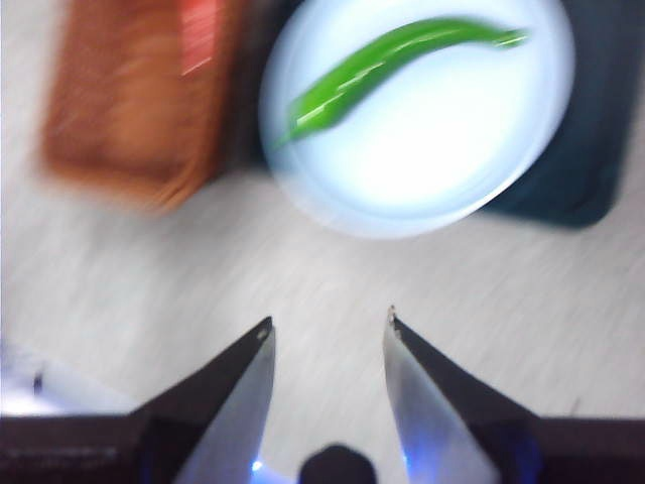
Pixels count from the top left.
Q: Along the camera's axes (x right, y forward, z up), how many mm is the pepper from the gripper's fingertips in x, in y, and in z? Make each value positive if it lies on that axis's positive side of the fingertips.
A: (2, 195, 131)
